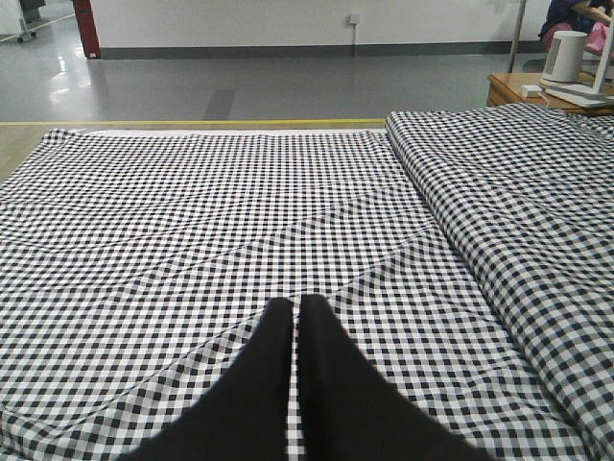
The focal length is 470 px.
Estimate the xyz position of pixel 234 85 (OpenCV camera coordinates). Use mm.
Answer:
(-517, -1050, 3961)

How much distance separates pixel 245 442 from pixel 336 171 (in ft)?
3.856

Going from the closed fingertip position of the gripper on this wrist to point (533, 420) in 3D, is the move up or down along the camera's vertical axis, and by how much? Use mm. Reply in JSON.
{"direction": "down", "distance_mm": 222}

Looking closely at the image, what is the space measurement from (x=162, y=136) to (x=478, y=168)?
0.927 metres

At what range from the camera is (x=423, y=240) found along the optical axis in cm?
92.3

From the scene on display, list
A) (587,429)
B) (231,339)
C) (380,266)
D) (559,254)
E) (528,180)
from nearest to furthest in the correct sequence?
(587,429) < (231,339) < (559,254) < (380,266) < (528,180)

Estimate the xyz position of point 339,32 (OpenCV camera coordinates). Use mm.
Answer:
(425, -1795, 4753)

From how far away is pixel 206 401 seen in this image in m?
0.072

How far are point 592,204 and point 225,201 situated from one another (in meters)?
0.740

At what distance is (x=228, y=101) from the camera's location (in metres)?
3.594

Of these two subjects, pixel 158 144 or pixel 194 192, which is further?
pixel 158 144

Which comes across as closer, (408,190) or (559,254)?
(559,254)

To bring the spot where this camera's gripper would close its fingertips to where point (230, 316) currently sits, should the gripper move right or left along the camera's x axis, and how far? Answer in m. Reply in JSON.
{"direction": "left", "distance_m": 0.105}

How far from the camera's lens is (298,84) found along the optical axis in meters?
3.986

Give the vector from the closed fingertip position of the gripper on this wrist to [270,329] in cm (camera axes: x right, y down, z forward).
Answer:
(-0.6, -0.6, -2.3)

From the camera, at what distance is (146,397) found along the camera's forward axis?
0.613 m

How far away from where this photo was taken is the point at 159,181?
3.917 ft

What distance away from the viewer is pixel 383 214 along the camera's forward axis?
102.3 centimetres

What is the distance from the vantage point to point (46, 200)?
112.1 centimetres

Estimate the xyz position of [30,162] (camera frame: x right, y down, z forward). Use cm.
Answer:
(-72.6, -13.4, 130.3)

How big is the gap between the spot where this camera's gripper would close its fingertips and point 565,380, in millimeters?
587

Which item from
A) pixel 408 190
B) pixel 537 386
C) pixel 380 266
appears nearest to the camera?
pixel 537 386

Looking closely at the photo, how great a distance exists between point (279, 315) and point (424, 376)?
60.8cm

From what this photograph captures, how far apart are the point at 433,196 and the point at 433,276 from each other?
0.226m

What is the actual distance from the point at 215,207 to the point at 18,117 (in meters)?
3.091

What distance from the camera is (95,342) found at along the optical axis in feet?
2.341
